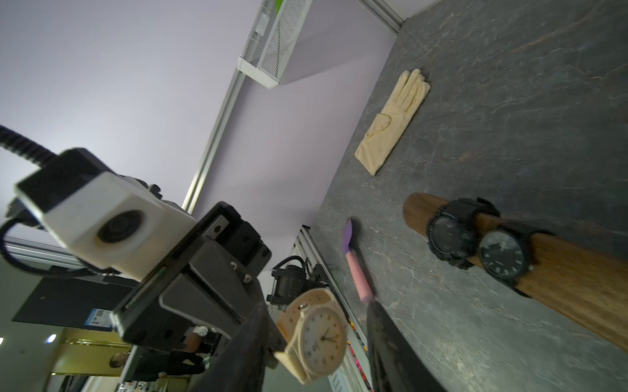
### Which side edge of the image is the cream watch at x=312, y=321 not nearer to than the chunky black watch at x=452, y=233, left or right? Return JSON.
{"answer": "right"}

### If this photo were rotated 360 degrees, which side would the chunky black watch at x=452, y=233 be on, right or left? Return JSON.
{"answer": "right"}

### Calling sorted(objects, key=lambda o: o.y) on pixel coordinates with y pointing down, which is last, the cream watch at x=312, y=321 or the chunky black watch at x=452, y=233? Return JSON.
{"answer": "the cream watch"}

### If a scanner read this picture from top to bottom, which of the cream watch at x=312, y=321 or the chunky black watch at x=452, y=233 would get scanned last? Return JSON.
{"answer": "the cream watch"}

